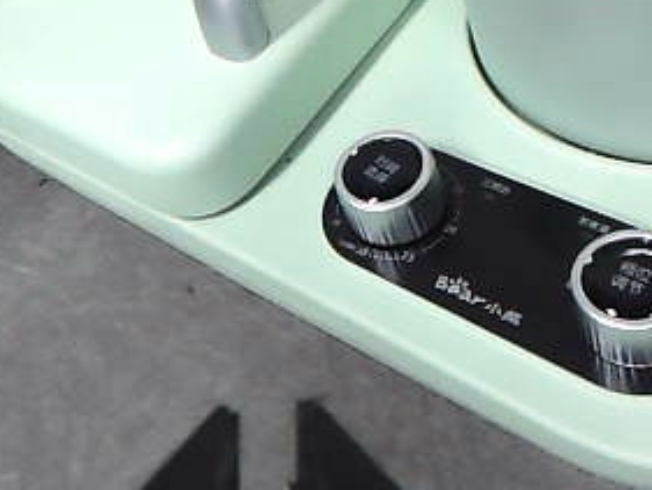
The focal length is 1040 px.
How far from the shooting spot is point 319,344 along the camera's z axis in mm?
395

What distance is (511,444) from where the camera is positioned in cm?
35.3

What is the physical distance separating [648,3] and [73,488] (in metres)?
0.26

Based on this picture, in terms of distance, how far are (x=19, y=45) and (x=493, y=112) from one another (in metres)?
0.19

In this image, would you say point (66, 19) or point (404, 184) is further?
point (66, 19)

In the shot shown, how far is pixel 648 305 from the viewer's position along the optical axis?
287 millimetres

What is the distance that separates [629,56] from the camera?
29.6 centimetres

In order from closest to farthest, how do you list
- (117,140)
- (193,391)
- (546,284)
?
(546,284) → (117,140) → (193,391)

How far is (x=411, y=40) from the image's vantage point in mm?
391

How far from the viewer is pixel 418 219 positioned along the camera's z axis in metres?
0.33

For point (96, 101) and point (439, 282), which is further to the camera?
point (96, 101)

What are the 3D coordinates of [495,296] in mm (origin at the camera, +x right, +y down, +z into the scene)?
(51, 15, 320)

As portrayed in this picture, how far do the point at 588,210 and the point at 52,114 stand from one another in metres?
0.19

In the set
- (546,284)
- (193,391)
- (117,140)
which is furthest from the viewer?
(193,391)

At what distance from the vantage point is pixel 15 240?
1.541 ft

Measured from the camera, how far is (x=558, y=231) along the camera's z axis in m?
0.33

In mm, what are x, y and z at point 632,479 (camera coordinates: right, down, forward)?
(82, 63, 292)

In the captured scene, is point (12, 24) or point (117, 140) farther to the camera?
point (12, 24)

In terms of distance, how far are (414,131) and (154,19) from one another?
107mm

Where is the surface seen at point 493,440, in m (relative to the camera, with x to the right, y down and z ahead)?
(0.055, 0.064, 0.355)

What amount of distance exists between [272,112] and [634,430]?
157 mm

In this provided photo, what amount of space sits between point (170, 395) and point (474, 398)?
0.14m

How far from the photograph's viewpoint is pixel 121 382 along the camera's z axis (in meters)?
0.41
